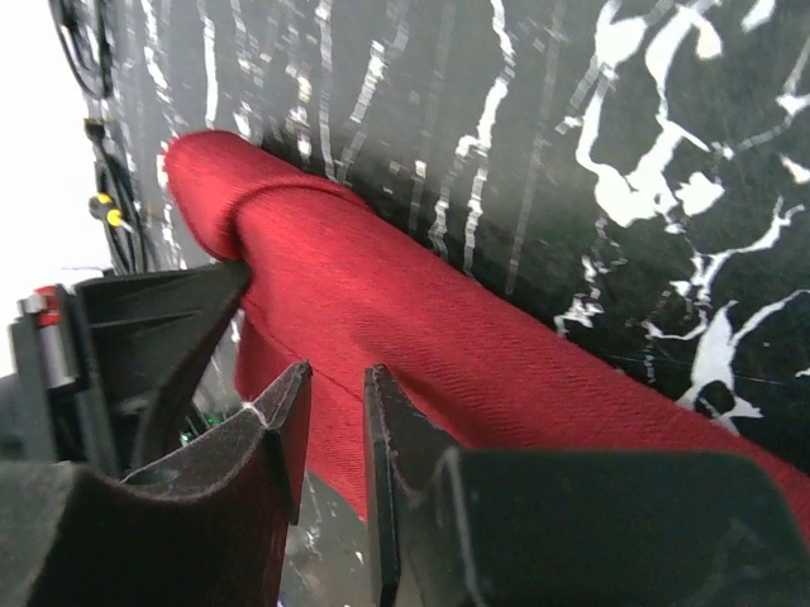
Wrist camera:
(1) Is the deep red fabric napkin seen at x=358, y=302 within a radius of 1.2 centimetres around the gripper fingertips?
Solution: No
